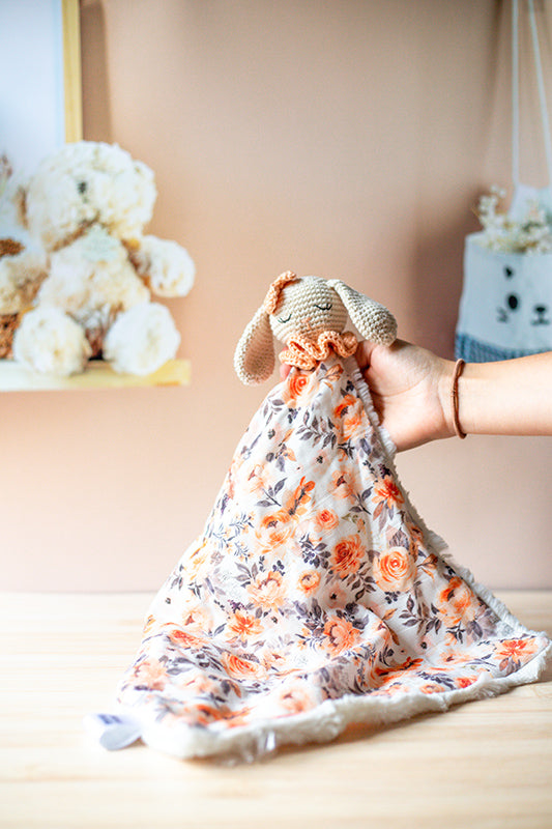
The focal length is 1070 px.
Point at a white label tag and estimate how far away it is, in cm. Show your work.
Pixel: (113, 730)
Edge pixels: (83, 724), (141, 735)
Size in pixels = sqrt((141 - 83)^2 + (735 - 724)^2) = 59 px
Real size ≈ 4.2 cm
Distance from the camera = focal length * real size / size in pixels = 1070 * 4.2 / 59 = 76.2 cm
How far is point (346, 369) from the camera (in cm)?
94.7
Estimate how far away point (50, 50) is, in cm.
114.4
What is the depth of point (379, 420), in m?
0.960
